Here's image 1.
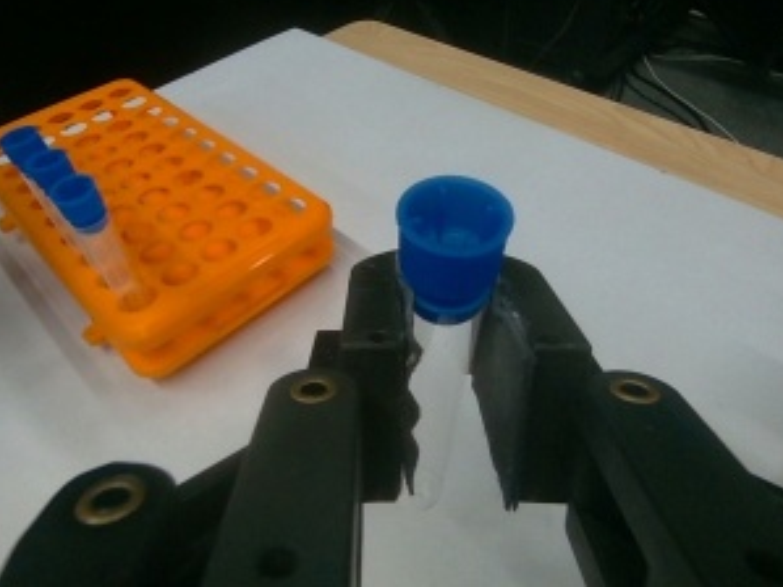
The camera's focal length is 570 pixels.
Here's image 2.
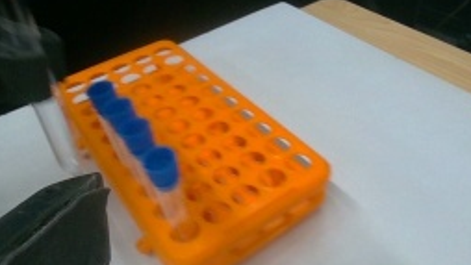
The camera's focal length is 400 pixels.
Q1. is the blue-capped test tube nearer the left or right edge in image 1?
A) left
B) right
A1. A

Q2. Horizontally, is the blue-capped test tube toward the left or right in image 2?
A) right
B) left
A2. B

